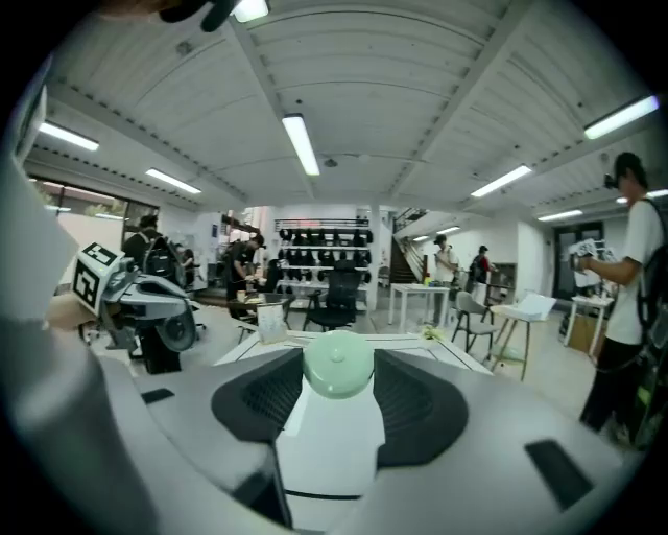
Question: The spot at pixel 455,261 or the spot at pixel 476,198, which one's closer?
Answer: The spot at pixel 455,261.

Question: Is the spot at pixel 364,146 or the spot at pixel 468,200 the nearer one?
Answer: The spot at pixel 364,146.

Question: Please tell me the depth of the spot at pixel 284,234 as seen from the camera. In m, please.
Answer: 3.18 m.

